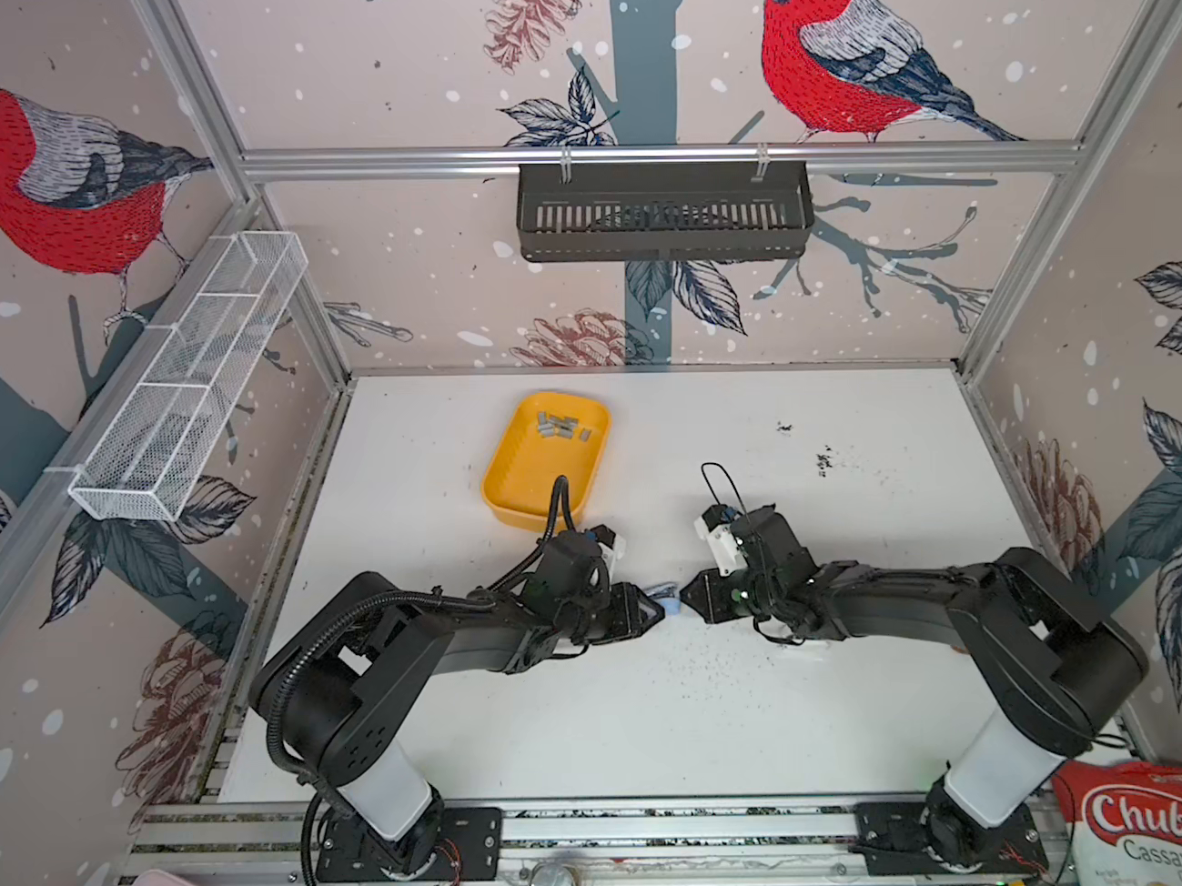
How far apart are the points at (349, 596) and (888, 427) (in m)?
0.940
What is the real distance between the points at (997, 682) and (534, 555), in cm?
45.8
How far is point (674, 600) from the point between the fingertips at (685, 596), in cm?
1.8
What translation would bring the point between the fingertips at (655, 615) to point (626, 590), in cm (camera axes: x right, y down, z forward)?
-4.0, -5.5, -8.6
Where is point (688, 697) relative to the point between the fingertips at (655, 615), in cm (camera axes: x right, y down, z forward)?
4.0, 9.2, -4.8
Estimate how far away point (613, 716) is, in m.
0.846
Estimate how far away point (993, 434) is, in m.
1.192
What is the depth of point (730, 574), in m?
0.849
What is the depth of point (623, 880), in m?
0.731
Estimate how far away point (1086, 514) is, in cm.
95.9
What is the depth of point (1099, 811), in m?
0.732
